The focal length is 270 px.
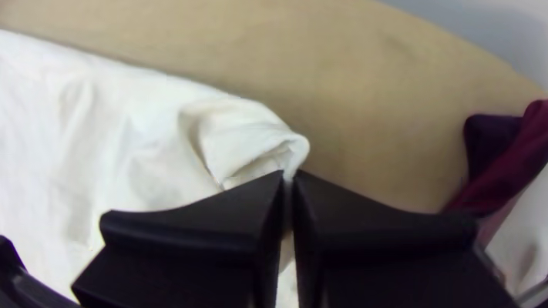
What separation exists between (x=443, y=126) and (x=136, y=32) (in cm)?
26.0

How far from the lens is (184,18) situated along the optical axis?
0.600ft

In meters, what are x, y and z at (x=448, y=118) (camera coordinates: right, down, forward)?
(0.138, -0.022, 0.175)

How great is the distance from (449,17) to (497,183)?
0.730 ft

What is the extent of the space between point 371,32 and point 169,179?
182mm

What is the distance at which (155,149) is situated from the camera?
15.2 centimetres

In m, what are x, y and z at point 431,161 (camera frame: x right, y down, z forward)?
(0.115, 0.010, 0.171)

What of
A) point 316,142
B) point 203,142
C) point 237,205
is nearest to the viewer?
point 237,205

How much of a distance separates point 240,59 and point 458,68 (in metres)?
0.185

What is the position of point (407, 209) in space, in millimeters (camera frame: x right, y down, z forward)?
(92, 43, 167)

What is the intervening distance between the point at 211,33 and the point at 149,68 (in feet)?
0.179

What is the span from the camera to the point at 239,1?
185mm

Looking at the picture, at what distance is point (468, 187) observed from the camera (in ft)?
0.493

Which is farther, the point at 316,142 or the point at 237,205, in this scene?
the point at 316,142

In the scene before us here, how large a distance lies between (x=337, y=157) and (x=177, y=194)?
10.3cm

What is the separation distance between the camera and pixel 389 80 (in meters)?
0.178

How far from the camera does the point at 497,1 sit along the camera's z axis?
176mm

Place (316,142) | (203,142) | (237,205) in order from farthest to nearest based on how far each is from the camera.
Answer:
(316,142) > (203,142) > (237,205)

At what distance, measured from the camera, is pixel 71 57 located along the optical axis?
16.1cm

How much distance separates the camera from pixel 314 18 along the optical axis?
0.604 ft

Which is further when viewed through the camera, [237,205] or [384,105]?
[384,105]

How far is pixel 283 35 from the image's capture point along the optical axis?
18.2 centimetres

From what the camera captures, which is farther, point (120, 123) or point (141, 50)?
point (141, 50)
